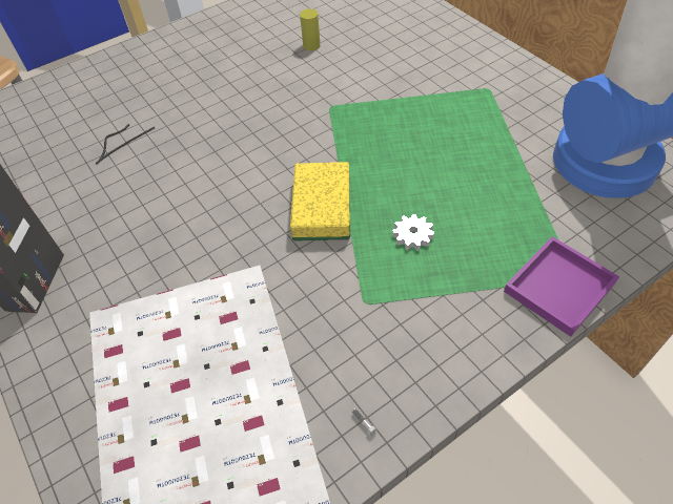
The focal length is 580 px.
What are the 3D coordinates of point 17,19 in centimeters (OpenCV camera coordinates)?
(-115.9, -84.6, 210.1)

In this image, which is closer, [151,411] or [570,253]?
[151,411]

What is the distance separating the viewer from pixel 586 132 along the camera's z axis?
73.0 centimetres

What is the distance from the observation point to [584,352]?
4.679ft

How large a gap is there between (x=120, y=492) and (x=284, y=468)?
16.1cm

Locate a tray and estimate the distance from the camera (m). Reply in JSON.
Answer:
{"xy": [561, 286], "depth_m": 0.681}

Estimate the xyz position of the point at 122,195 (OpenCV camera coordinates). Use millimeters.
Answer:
(-299, -79, 807)

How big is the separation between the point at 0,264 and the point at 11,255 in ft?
0.063

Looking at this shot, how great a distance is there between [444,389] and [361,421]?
0.096 m

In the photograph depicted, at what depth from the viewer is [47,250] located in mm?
711

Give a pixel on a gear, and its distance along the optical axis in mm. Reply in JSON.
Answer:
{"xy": [410, 237], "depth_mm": 726}

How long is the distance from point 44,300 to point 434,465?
909 mm

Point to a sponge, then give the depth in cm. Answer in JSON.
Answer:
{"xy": [321, 202], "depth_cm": 74.3}

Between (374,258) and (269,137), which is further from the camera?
(269,137)

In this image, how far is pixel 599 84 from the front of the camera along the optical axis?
0.681m

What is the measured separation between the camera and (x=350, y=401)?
611 mm

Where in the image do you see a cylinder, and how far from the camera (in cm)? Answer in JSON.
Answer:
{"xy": [310, 29], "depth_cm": 96.4}

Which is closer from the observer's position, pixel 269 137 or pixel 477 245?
pixel 477 245

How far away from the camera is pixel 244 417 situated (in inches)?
23.83

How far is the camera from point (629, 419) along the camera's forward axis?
1.321 meters

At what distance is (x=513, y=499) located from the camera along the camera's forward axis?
1229mm
